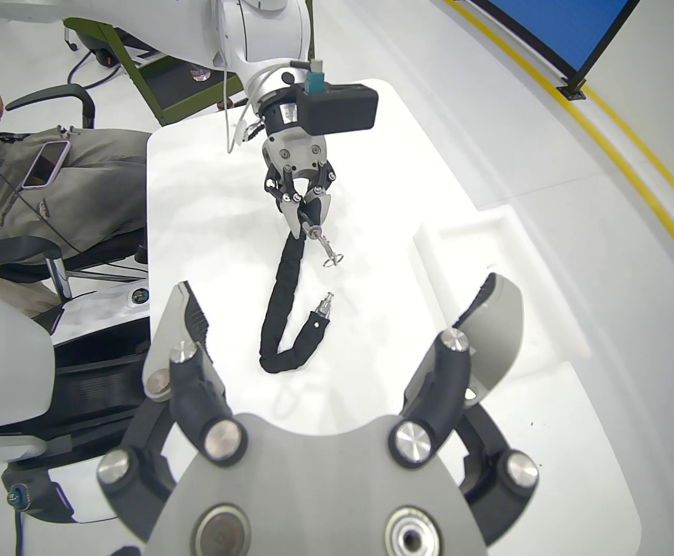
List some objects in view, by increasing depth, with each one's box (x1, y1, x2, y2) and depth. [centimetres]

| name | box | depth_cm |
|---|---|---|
| white foam tray | [412, 206, 641, 556] | 30.4 |
| black office chair | [0, 84, 147, 283] | 63.4 |

